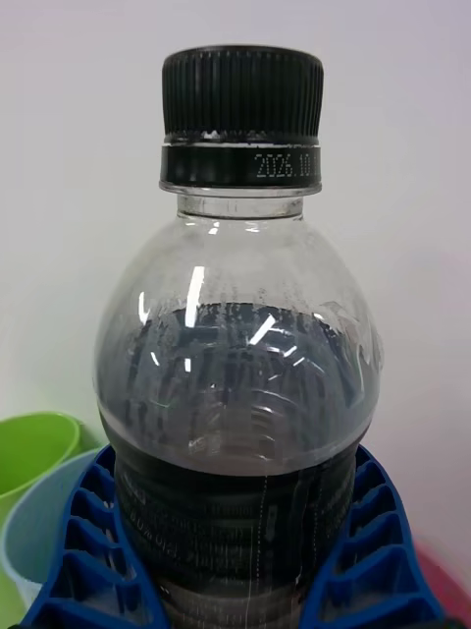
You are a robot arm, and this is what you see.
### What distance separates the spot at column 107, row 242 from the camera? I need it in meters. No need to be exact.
Looks like 0.36 meters.

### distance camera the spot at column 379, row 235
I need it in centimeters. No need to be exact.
Estimated at 28 centimeters.

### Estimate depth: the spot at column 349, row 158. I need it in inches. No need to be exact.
Estimated at 11 inches.

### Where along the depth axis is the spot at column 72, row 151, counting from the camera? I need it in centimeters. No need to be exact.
35 centimeters from the camera.

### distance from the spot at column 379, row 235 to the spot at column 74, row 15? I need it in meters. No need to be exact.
Estimated: 0.30 meters.

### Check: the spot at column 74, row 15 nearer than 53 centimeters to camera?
Yes

